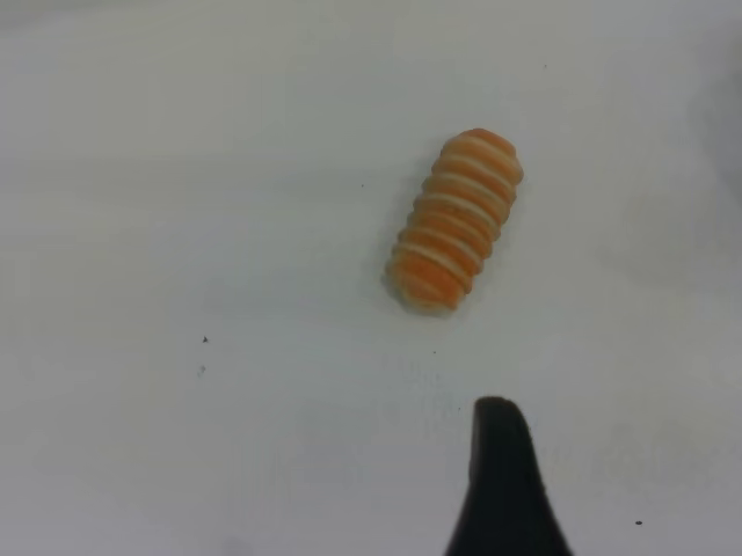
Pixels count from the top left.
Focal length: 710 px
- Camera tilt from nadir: 26°
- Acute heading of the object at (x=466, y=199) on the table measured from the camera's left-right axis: 66°
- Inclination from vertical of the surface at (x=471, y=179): 82°
